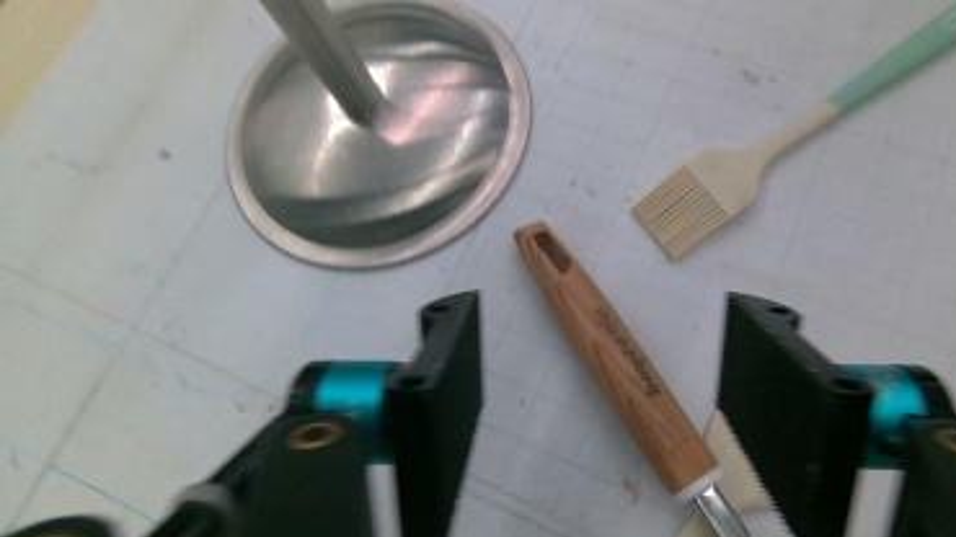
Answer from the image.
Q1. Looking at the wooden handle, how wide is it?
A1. I'd say 1.9 cm.

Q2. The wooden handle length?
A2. 12.0 cm end to end.

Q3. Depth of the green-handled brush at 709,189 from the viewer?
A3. Looks like 23.4 cm.

